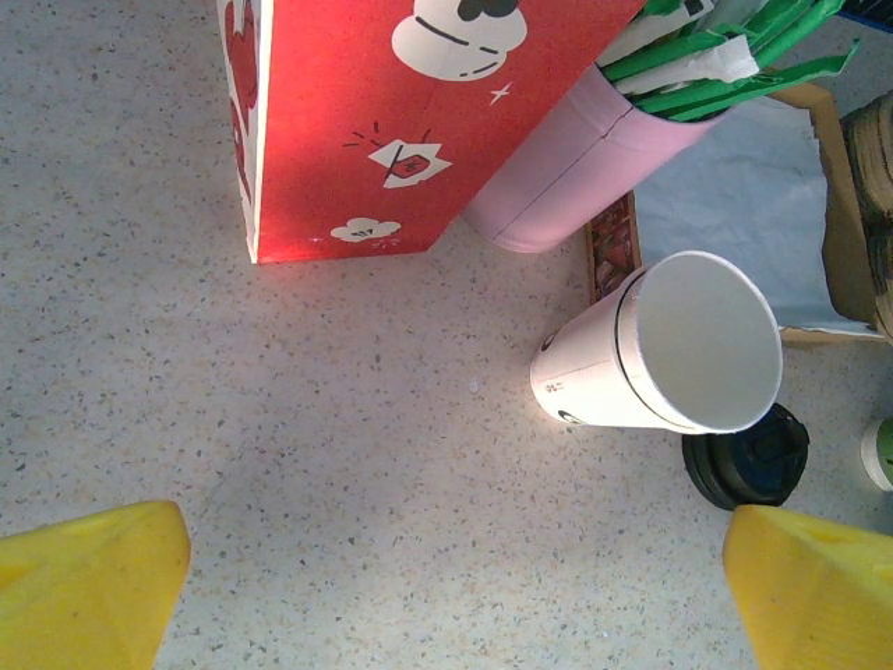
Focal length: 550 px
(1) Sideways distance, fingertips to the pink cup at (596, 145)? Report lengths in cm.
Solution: right 6.7
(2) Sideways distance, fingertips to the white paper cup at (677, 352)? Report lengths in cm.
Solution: right 10.5
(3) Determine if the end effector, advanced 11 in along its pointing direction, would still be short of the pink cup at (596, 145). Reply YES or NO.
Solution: NO.
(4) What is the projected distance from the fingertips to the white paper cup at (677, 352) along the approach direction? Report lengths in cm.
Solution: 15.8
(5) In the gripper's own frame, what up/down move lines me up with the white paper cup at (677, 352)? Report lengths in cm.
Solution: down 5.1
